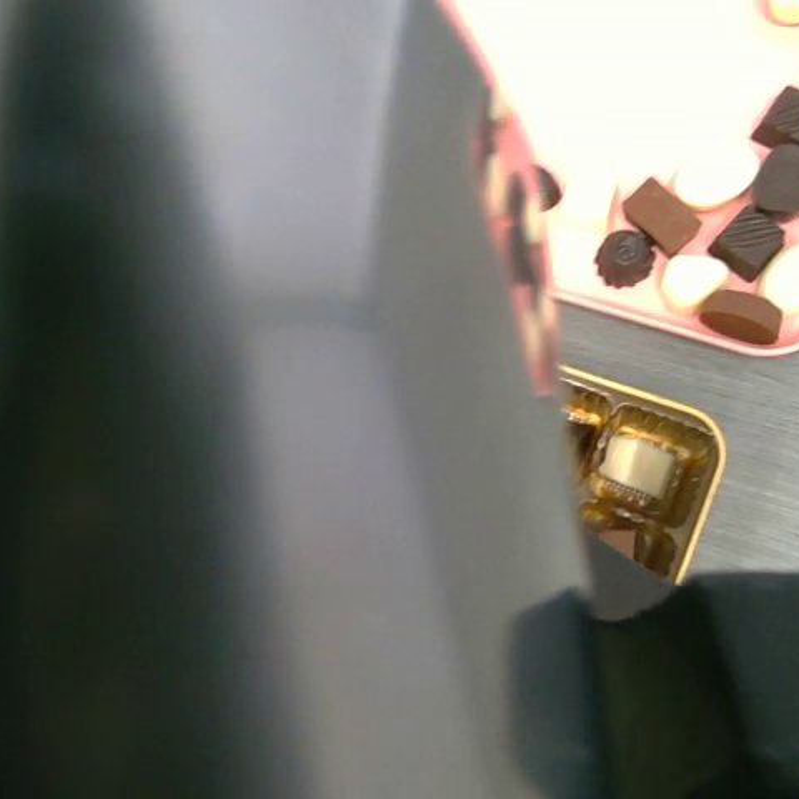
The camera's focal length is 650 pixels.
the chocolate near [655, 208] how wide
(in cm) 2.2
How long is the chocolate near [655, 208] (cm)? 3.5
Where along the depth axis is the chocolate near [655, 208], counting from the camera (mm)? 314
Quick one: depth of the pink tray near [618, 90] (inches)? 13.6
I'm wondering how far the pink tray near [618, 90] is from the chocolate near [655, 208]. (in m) 0.079
